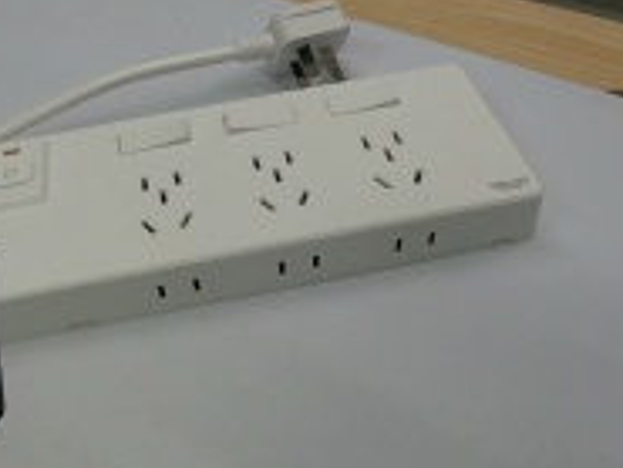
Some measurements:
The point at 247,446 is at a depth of 23.1 centimetres.
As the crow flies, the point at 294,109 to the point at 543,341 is 13.3 centimetres.
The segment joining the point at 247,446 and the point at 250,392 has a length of 1.9 centimetres.
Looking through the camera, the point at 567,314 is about 26.4 centimetres away.
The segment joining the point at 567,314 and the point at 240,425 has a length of 12.1 centimetres.
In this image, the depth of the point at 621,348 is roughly 25.4 centimetres.
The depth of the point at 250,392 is 24.4 centimetres.
